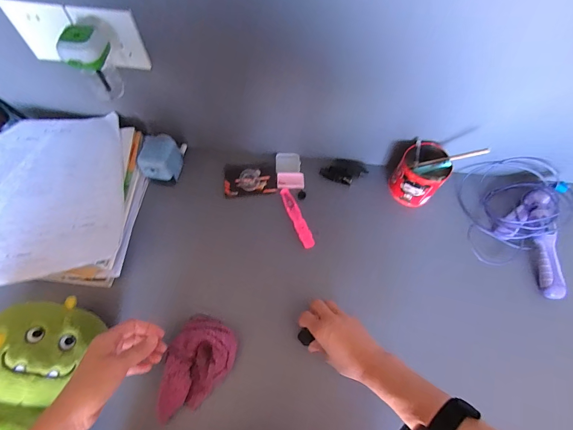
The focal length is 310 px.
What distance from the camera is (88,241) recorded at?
500 mm

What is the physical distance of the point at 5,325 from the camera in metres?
0.397

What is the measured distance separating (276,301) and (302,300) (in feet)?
0.156

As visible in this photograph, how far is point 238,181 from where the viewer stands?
25.06 inches

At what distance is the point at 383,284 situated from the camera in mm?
666

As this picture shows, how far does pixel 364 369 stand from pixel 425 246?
1.061 ft

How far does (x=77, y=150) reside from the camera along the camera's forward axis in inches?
22.38

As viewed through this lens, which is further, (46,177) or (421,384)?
(46,177)

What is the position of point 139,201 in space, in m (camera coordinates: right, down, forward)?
(-0.285, -0.027, 0.605)

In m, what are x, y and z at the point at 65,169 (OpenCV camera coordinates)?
(-0.387, -0.079, 0.547)

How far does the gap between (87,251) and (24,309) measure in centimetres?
11.3

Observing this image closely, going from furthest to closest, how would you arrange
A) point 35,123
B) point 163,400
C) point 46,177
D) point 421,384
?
1. point 35,123
2. point 46,177
3. point 163,400
4. point 421,384

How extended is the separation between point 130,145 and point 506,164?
29.45 inches

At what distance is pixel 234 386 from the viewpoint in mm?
520

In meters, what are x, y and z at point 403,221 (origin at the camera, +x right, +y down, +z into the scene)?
(0.242, 0.013, 0.642)

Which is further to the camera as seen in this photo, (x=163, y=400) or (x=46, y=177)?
(x=46, y=177)

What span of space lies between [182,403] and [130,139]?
1.507 ft

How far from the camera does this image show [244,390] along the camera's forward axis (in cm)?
52.0

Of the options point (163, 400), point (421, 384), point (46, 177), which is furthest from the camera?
point (46, 177)

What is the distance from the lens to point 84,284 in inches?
20.68

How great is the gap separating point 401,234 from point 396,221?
2.8 cm

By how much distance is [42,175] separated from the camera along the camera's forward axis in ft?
1.771

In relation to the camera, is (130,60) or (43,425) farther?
(130,60)
